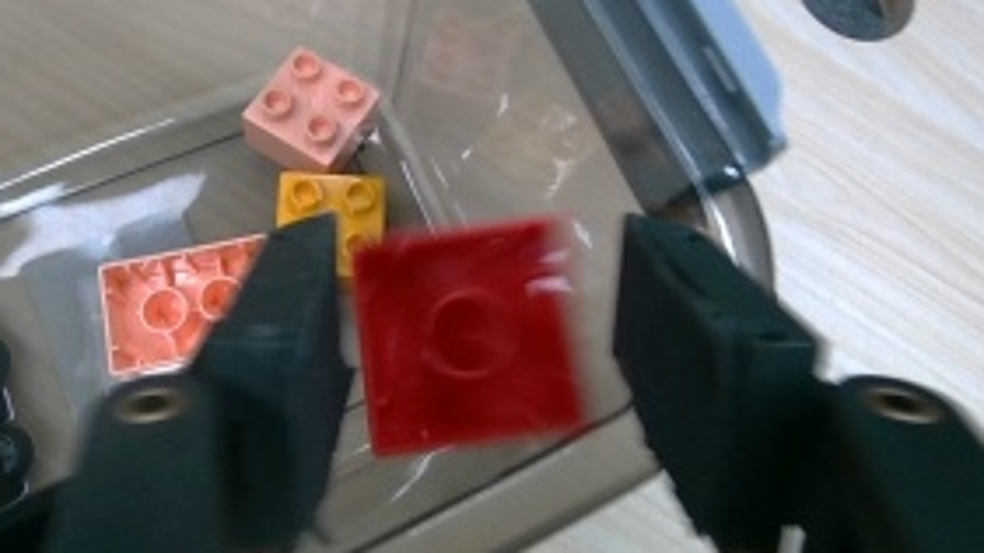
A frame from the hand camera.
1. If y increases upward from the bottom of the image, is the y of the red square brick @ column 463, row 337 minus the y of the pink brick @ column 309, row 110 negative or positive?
negative
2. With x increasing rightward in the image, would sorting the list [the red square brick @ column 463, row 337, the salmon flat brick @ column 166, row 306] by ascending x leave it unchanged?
no
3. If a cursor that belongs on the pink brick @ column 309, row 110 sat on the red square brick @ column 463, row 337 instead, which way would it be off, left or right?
right
